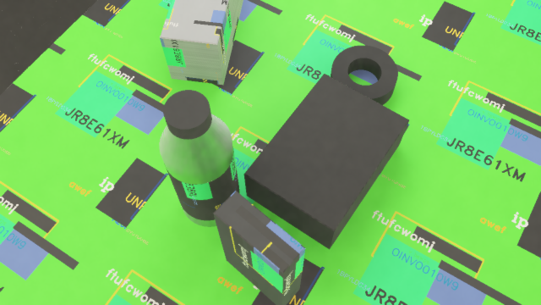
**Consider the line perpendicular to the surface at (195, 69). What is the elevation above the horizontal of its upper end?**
0 deg

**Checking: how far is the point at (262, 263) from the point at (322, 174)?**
10.7 cm

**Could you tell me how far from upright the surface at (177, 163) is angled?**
24 deg

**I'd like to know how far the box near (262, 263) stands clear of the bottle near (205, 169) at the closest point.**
2.3 cm

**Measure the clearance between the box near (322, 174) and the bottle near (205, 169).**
0.5 cm

